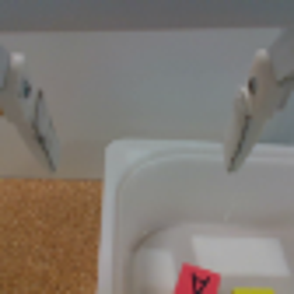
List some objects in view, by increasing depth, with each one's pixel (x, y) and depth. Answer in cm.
1. red letter block: [190, 278], 31.1 cm
2. white plastic bin: [166, 208], 39.8 cm

